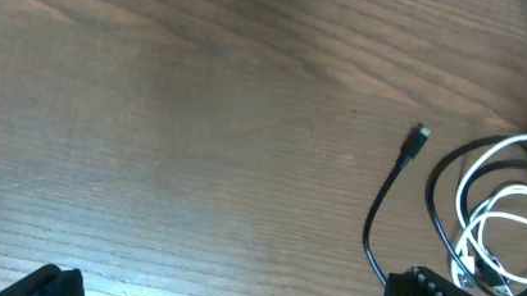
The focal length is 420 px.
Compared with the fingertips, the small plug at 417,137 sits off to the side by 0.145 meters to the right.
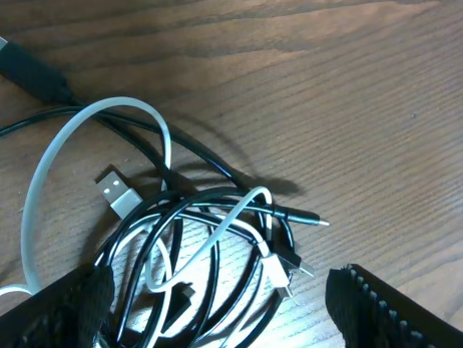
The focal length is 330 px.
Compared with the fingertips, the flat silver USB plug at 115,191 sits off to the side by 0.053 meters to the left.
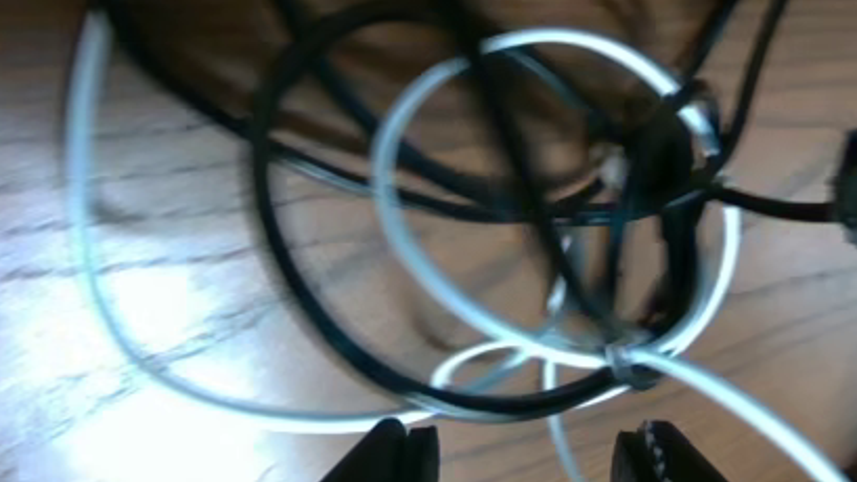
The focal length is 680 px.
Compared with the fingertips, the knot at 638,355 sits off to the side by 0.033 meters to the right.
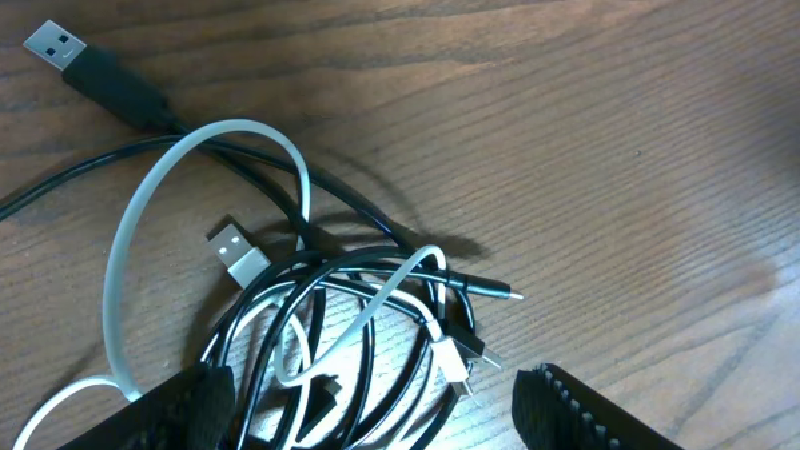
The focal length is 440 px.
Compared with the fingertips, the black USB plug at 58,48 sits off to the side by 0.099 meters to the left.
